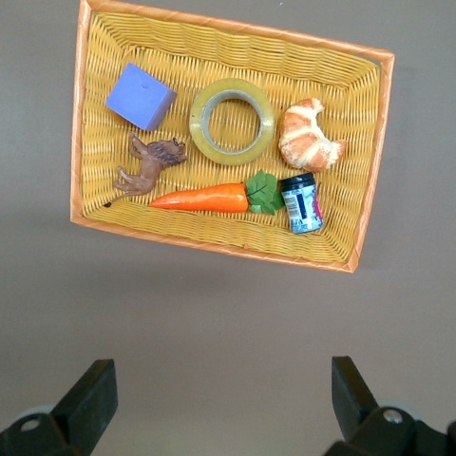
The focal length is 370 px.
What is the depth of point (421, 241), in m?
0.54
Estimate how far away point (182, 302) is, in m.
0.56
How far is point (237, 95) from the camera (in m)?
0.48
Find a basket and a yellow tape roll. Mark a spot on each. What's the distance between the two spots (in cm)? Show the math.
Basket: at (188, 51), depth ~ 49.3 cm
Yellow tape roll: at (224, 89), depth ~ 46.9 cm
Difference in the image plane ~ 7.9 cm
Depth difference = 49.3 - 46.9 = 2.4 cm
Total distance = sqrt(difference in the image plane**2 + depth difference**2) = sqrt(7.9**2 + 2.4**2) = 8.3 cm
